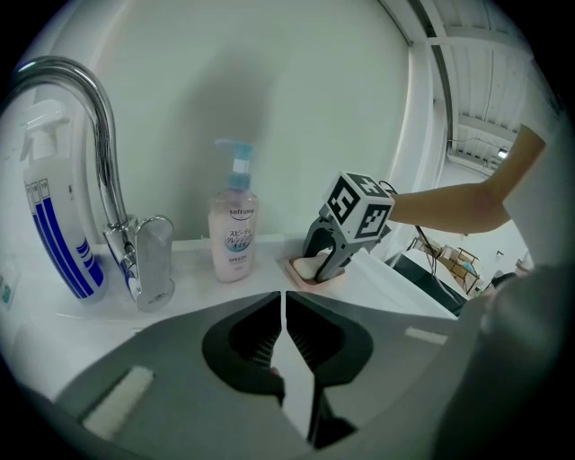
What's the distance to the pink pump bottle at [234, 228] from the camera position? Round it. Around 6 inches
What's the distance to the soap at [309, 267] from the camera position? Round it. Around 10 inches
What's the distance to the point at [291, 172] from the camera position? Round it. Around 17 inches
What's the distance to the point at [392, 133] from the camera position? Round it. Around 26 inches
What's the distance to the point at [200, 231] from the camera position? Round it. Around 14 inches
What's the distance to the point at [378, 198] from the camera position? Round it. Around 6 inches
